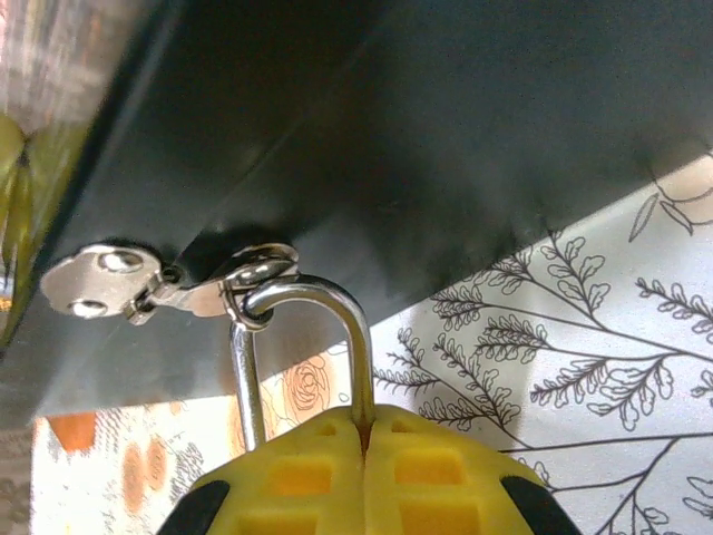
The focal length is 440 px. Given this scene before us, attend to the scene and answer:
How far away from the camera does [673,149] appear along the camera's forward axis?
7.2cm

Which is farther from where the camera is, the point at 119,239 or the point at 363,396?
the point at 363,396

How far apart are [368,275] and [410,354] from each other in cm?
3.4

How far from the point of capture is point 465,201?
7.6 cm

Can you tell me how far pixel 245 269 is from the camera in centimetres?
7.2

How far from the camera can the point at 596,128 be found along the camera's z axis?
6.4 cm

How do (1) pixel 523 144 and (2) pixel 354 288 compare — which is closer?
(1) pixel 523 144

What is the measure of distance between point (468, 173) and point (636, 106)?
0.081 feet

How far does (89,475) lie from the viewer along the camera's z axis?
33.3 centimetres

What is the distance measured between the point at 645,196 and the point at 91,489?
397 mm

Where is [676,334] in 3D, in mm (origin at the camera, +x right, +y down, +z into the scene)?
(56, 12, 76)

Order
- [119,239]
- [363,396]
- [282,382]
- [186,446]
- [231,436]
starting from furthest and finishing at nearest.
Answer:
[186,446] → [231,436] → [282,382] → [363,396] → [119,239]

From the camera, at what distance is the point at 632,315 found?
8.1 centimetres

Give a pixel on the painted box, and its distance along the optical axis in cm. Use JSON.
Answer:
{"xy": [423, 134], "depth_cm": 5.8}

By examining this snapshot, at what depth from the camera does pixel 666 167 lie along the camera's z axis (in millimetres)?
77

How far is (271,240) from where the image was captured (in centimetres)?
7.3

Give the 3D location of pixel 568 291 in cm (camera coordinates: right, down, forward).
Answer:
(4.3, 0.5, 9.0)
